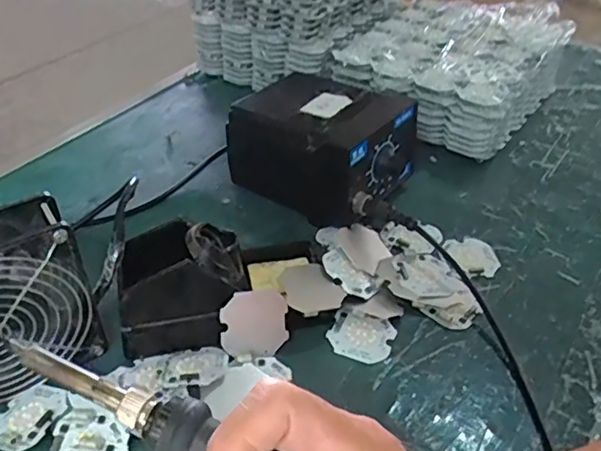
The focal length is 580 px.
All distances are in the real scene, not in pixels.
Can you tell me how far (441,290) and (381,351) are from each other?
0.08 meters

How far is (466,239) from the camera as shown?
0.51m

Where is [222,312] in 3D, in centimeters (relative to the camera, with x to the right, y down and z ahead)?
(-5.5, 6.1, 40.6)

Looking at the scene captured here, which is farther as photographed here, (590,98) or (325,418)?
(590,98)

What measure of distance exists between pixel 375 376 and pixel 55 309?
0.710 ft

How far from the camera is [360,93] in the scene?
1.733ft

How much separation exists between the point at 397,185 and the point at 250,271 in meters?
0.19

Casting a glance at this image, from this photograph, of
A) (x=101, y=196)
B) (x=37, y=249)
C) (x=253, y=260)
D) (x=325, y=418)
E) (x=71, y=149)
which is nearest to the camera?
(x=325, y=418)

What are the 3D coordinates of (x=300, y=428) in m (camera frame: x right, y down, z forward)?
(0.000, 0.064, 0.184)

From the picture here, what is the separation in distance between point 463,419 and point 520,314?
0.11m

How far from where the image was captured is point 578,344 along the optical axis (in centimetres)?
42.5

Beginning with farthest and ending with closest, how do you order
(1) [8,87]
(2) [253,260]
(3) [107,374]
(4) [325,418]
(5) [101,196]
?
(1) [8,87], (5) [101,196], (2) [253,260], (3) [107,374], (4) [325,418]

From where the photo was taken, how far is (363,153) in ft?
1.57

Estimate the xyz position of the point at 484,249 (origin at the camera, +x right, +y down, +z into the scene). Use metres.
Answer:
(0.159, 0.020, 0.500)

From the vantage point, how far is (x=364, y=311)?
1.430 feet

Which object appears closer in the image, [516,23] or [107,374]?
[107,374]

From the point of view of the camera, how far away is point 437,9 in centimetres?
70.7

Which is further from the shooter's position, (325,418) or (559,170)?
(559,170)

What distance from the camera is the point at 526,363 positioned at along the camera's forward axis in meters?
0.41

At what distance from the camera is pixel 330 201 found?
1.654ft

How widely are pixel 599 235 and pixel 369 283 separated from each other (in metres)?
0.23

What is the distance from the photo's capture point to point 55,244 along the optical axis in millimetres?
340

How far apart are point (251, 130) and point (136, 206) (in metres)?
0.13
